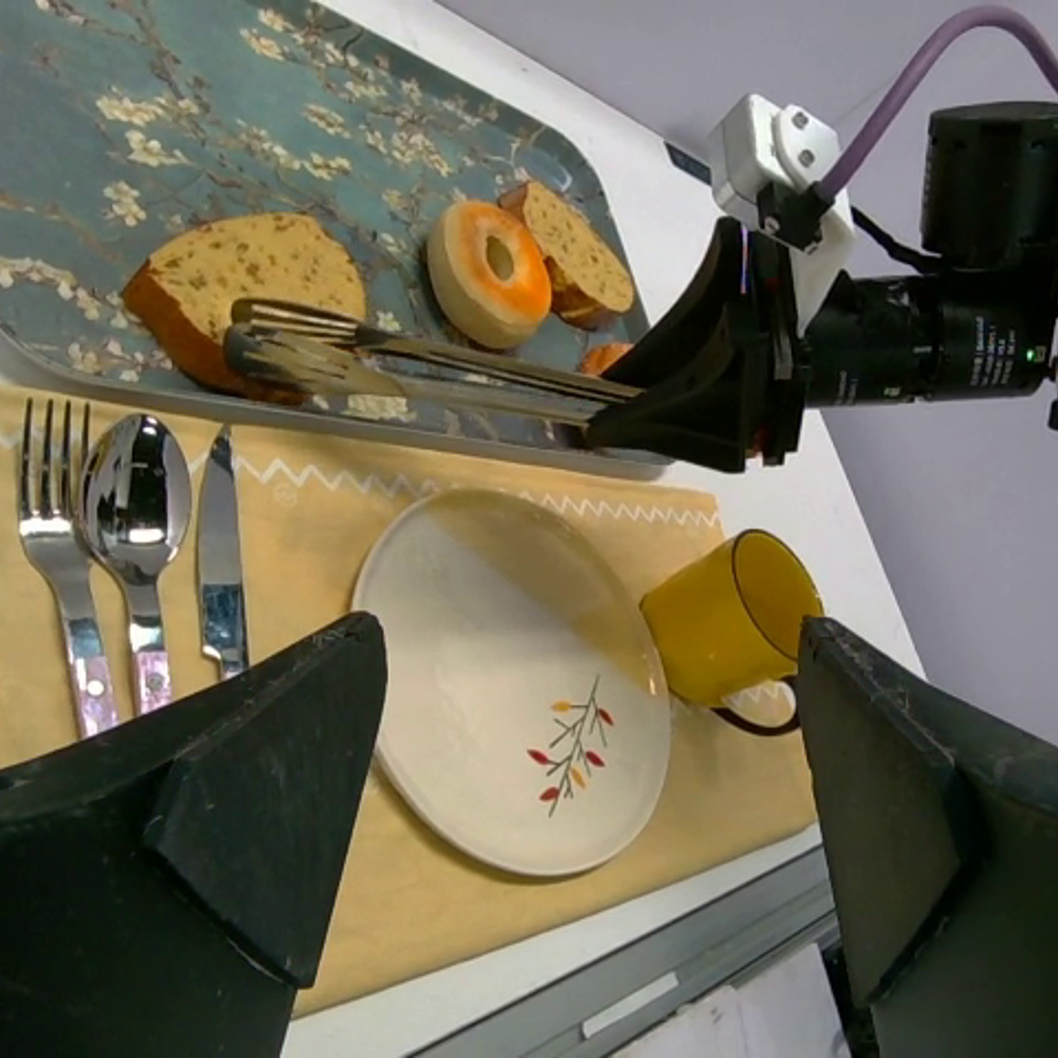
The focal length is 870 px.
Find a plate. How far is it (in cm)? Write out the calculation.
Location: (525, 728)
Edge pixels: (488, 492), (545, 874)
Size in pixels = √((545 - 488)² + (874 - 492)²) = 386 px
Actual size ≈ 20.5 cm
Depth = focal length · actual size / size in pixels = 870 · 20.5 / 386 = 46.2 cm
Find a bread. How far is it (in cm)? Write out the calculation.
Location: (594, 287)
Edge pixels: (536, 183), (607, 325)
Size in pixels = √((607 - 536)² + (325 - 183)²) = 159 px
Actual size ≈ 11.3 cm
Depth = focal length · actual size / size in pixels = 870 · 11.3 / 159 = 61.8 cm
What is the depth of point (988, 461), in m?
0.851
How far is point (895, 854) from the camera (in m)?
0.096
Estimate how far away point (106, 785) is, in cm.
7.3
